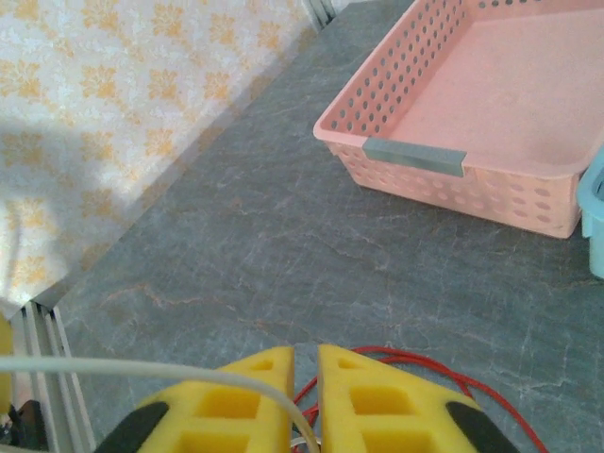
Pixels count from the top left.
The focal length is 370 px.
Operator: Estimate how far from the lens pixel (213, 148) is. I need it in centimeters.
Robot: 58.6 centimeters
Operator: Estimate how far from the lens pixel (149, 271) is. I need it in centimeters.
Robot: 47.1 centimeters
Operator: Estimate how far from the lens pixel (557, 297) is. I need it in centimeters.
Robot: 23.6 centimeters
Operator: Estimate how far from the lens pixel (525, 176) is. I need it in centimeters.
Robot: 21.2 centimeters
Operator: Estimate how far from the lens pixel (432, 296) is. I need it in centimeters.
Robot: 27.6 centimeters
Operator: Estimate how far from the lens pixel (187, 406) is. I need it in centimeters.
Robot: 6.3 centimeters
